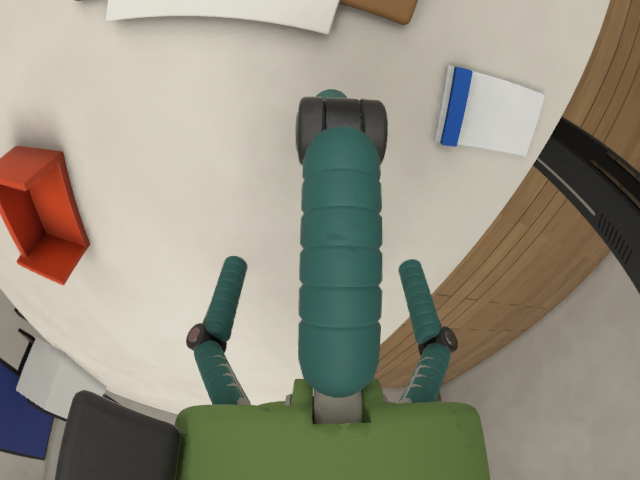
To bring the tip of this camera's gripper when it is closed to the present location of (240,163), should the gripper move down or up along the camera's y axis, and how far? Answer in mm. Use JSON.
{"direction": "up", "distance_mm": 46}

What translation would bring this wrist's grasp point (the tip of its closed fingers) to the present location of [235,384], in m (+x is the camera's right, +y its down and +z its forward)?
(-0.035, 0.062, -0.042)

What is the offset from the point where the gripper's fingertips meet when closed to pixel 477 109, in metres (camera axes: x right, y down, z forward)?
(0.101, -0.079, 0.011)

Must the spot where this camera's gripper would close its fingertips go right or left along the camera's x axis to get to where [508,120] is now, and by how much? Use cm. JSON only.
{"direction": "right", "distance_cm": 13.0}

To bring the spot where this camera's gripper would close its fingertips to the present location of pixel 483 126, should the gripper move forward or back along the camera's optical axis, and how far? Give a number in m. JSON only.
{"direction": "forward", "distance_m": 0.019}

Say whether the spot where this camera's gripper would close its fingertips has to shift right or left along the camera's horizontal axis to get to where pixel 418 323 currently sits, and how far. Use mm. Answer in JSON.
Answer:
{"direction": "right", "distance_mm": 44}

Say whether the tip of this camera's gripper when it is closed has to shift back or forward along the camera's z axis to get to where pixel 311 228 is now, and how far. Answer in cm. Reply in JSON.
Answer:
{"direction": "back", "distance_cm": 9.0}

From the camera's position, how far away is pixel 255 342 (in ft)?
1.190

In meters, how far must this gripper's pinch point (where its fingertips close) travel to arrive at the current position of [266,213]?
0.089

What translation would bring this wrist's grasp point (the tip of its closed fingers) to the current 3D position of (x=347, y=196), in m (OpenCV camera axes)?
(0.001, 0.001, -0.091)

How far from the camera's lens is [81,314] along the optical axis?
0.357 metres

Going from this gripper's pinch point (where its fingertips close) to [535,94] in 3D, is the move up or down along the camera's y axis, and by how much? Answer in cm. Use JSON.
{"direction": "up", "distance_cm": 9.5}

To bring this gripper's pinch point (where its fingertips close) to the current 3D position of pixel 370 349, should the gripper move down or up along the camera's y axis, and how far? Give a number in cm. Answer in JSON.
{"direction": "down", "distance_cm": 2.4}

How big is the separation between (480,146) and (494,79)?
0.165 ft

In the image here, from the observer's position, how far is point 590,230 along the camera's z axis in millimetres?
1178

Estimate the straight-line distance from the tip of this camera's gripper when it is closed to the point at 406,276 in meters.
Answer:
0.053

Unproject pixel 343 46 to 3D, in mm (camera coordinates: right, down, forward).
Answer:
(13, -109, 125)

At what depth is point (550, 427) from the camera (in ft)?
4.531

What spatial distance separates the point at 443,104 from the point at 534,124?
0.268 ft

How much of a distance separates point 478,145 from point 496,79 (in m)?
0.050
